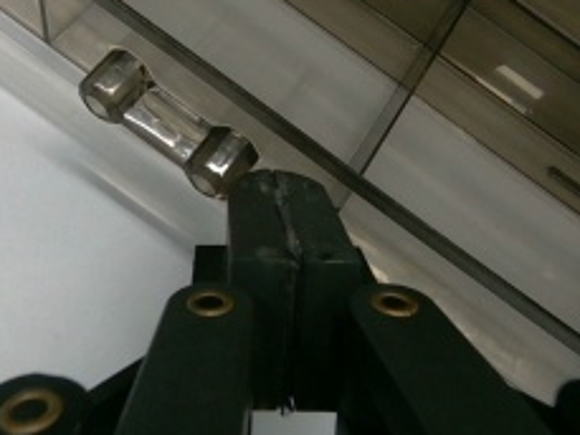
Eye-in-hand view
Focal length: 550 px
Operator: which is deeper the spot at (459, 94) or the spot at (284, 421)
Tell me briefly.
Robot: The spot at (459, 94) is the farther one.
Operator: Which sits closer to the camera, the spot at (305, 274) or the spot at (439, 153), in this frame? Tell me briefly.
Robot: It's the spot at (305, 274).
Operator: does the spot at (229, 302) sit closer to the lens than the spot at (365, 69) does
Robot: yep
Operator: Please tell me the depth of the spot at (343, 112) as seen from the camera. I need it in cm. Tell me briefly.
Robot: I'd estimate 14 cm.
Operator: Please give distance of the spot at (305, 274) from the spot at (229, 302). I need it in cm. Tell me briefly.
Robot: My estimate is 1 cm.
